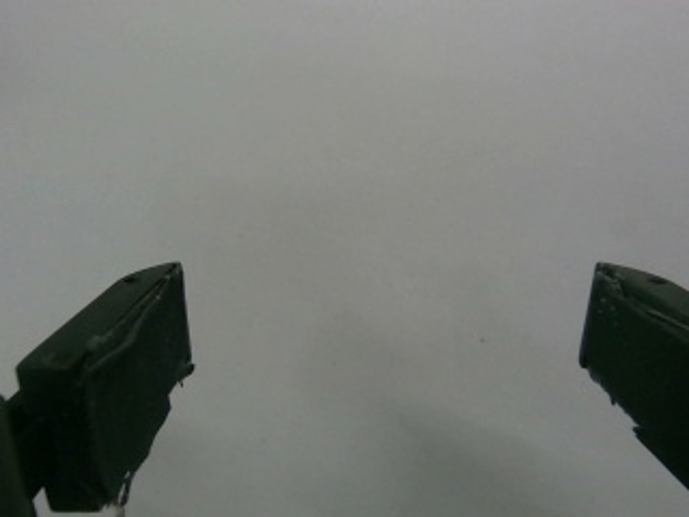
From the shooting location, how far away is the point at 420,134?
0.677ft

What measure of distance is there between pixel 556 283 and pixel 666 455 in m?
0.098

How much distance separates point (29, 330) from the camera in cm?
14.7

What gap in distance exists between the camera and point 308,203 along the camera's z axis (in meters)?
0.181

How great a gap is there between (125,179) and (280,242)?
7.0cm

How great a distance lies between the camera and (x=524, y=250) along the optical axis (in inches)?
6.81

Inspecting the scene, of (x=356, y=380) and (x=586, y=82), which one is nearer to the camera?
(x=356, y=380)

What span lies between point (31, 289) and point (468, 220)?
0.156 metres

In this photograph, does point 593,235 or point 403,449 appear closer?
point 403,449

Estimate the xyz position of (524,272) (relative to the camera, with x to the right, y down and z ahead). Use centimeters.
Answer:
(6.4, 0.5, 16.8)

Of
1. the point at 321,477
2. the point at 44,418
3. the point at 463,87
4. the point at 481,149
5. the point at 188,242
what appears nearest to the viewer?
the point at 44,418

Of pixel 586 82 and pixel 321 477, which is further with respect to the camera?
pixel 586 82

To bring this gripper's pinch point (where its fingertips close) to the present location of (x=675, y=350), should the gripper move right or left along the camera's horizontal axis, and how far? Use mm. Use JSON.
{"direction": "right", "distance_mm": 41}

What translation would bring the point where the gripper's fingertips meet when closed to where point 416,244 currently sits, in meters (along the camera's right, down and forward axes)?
(0.018, -0.012, 0.060)

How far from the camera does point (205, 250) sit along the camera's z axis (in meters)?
0.167

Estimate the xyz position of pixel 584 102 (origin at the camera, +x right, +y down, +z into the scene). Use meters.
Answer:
(0.116, -0.076, 0.225)

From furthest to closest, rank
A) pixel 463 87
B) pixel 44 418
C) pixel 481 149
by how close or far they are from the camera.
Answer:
pixel 463 87
pixel 481 149
pixel 44 418

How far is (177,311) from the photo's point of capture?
0.292 feet

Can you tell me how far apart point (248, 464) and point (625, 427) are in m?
0.110

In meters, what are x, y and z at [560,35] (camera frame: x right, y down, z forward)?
(0.120, -0.124, 0.258)

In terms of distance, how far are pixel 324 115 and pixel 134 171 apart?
0.276 feet

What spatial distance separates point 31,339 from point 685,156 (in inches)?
10.53

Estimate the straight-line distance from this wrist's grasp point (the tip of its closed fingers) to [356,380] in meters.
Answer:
0.043

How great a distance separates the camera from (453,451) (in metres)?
0.132

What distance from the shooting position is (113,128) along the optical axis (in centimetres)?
20.1

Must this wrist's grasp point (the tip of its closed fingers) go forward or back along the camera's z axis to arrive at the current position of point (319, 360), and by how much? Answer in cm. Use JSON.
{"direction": "forward", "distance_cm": 3.3}

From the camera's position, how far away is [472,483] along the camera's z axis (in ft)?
0.418
